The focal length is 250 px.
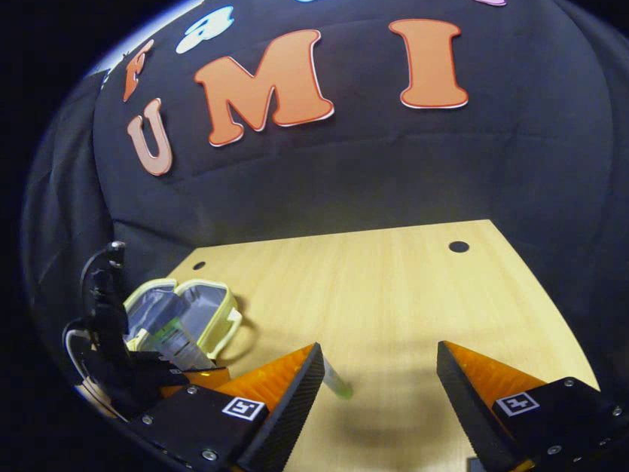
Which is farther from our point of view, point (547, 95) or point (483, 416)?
point (547, 95)

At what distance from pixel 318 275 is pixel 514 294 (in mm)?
452

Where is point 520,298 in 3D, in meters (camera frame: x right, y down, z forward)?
(0.386, 0.138, 0.327)

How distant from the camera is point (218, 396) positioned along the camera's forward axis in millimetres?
80

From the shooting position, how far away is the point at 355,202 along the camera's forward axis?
2.210 feet

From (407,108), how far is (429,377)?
61.8 centimetres

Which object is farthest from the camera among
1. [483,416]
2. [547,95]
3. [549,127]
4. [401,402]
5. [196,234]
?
[196,234]

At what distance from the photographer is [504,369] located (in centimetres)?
7.9

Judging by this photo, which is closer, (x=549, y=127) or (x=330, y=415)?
(x=330, y=415)

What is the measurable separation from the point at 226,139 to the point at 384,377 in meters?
0.727

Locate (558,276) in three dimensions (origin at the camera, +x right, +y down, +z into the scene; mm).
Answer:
(713, 135, 437)

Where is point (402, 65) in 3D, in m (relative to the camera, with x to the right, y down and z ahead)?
(0.164, -0.444, 0.396)

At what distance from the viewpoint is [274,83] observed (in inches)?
19.05

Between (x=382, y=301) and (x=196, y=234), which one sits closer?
(x=382, y=301)

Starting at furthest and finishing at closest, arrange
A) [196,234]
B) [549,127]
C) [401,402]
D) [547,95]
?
[196,234]
[549,127]
[547,95]
[401,402]

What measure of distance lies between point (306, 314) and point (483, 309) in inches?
13.81

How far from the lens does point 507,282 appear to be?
1.230 ft

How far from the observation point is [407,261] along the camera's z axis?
1.786 feet

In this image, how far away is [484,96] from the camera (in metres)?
0.381

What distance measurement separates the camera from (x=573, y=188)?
332 millimetres

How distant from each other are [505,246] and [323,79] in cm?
65.2

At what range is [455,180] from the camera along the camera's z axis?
55.4 centimetres

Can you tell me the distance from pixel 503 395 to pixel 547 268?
753 mm
